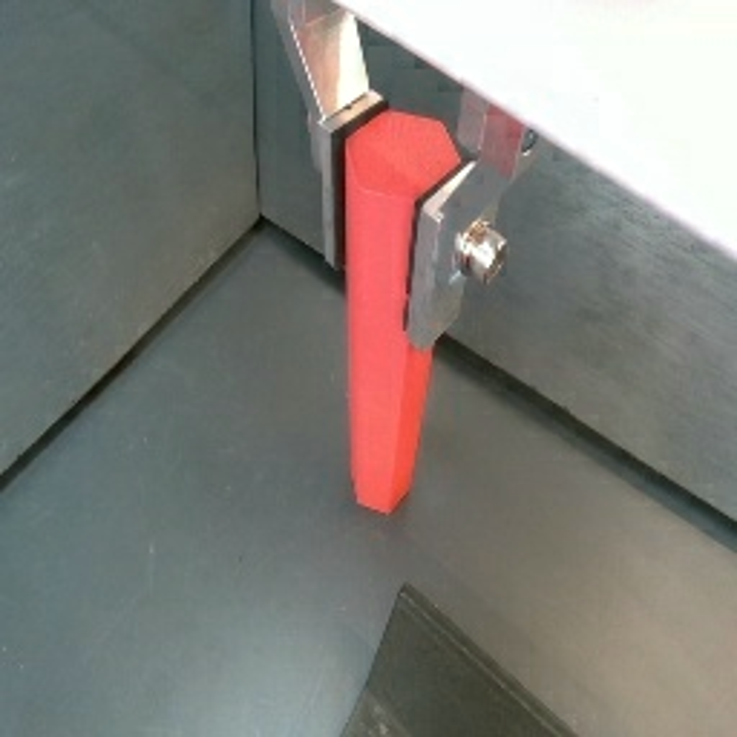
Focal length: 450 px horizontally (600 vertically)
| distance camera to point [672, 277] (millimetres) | 225 |
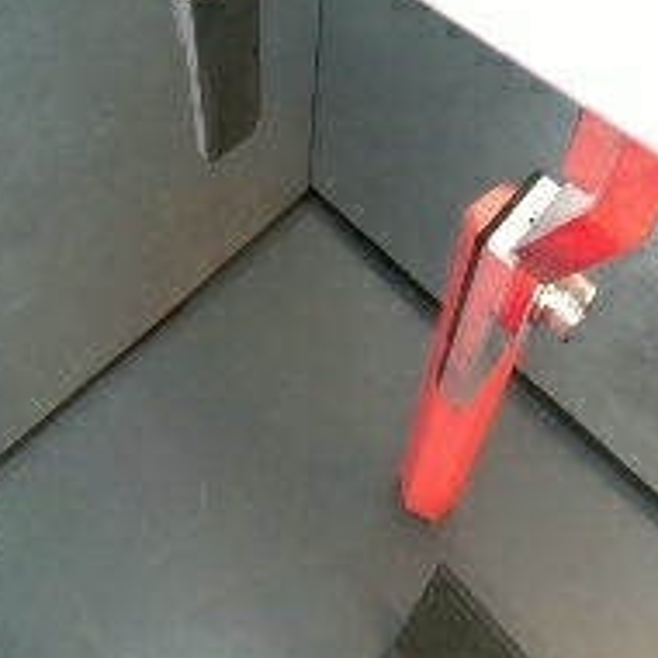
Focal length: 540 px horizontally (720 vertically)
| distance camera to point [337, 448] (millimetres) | 318 |
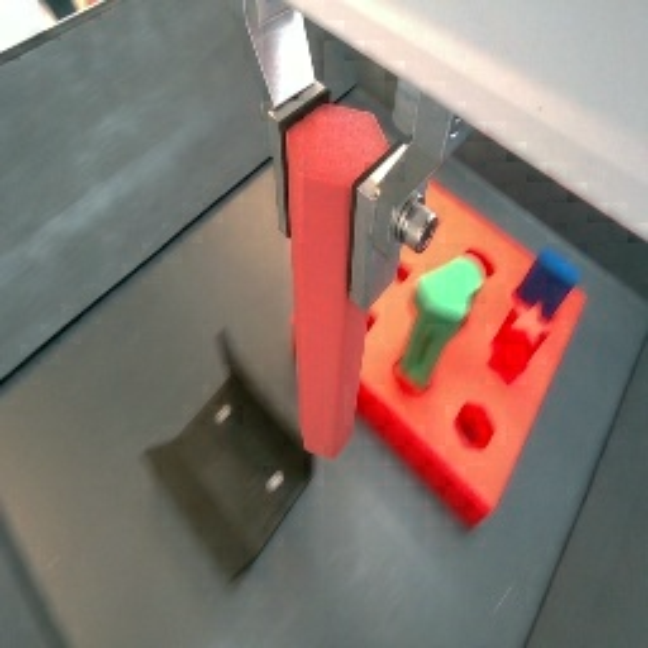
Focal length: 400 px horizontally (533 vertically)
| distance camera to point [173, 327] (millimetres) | 453 |
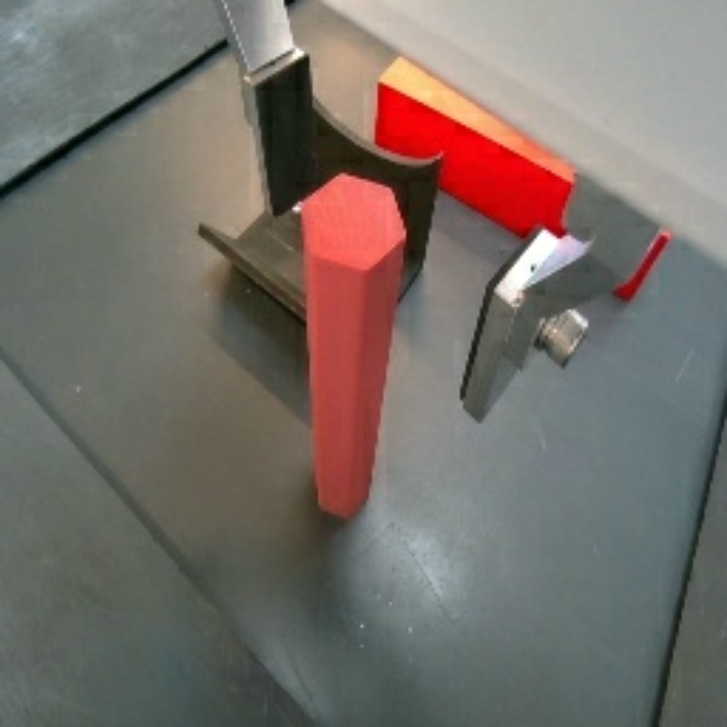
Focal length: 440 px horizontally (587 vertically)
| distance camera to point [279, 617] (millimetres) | 224 |
